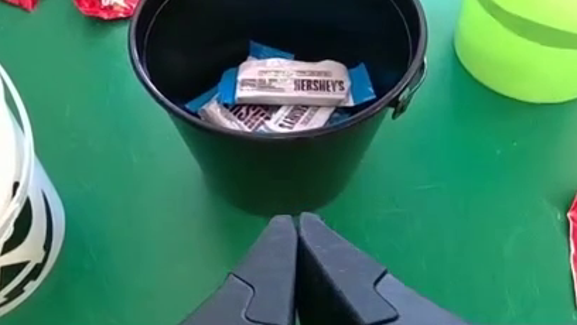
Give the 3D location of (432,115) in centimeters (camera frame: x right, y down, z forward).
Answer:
(10.3, -3.5, 34.2)

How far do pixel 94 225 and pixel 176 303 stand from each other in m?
0.078

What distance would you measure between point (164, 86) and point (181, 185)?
7.8 centimetres

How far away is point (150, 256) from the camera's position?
0.283 meters

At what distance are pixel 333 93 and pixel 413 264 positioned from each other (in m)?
0.114

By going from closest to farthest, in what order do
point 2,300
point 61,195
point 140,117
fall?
point 2,300 < point 61,195 < point 140,117

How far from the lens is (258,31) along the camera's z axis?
309 mm

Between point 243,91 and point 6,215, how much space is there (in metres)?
0.144

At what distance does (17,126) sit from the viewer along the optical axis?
0.730 ft

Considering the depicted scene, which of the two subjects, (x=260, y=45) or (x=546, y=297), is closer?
(x=546, y=297)

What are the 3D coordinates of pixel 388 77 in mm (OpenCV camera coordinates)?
(56, -49, 265)

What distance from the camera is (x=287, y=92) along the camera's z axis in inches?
10.94

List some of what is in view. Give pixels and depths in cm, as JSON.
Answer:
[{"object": "black bucket", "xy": [275, 71], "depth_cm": 28.3}]

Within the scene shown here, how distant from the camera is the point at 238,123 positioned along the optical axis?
277 mm

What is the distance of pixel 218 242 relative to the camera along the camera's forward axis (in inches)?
11.37

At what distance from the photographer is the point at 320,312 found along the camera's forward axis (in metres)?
0.078

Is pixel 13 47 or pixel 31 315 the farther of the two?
pixel 13 47

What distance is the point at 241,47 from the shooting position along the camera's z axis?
312 mm
